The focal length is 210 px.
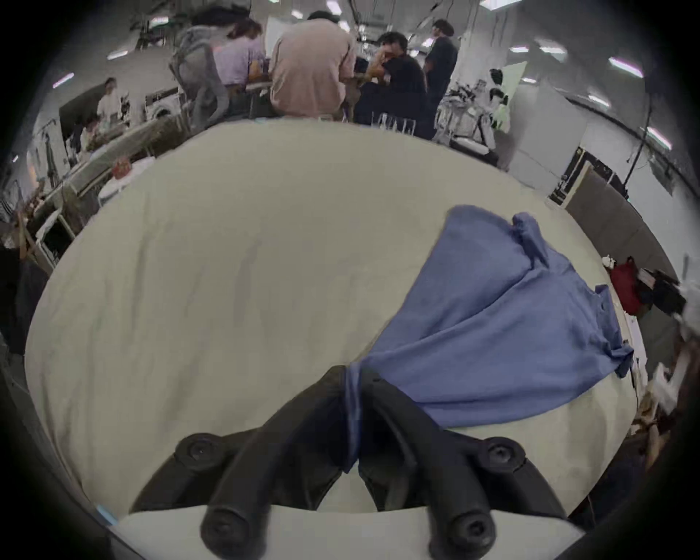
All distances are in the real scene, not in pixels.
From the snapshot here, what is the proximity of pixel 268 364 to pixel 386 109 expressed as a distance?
2.004 metres

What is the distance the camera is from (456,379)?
13.9 cm

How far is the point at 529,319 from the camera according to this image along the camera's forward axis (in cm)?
18.5

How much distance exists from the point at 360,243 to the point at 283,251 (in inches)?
3.56

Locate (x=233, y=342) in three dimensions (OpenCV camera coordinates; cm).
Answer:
(-9.8, 5.2, 15.2)

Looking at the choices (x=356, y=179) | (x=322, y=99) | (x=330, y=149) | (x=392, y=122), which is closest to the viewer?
(x=356, y=179)

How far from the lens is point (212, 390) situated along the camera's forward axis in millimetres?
124

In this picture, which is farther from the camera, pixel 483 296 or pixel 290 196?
pixel 290 196

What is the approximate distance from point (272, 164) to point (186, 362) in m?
0.387

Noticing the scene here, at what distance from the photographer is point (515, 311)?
19.0 cm

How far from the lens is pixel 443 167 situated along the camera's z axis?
50.8cm

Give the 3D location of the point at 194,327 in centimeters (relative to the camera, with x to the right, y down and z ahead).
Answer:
(-14.3, 4.2, 15.2)

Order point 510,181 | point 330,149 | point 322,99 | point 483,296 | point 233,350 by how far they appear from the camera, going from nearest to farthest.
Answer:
point 233,350 < point 483,296 < point 330,149 < point 510,181 < point 322,99

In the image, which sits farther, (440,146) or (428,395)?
(440,146)

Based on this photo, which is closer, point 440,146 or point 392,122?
point 440,146

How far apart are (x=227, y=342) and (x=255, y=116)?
152.9 cm

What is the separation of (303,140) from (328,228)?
0.414 metres

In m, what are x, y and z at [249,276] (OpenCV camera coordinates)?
(-0.102, -0.004, 0.195)

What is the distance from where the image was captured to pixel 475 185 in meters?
0.475

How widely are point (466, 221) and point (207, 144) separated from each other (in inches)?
29.95

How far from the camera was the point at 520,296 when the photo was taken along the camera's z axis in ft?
0.676

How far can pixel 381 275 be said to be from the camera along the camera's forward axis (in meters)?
0.220

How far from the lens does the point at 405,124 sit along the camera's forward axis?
1555 mm
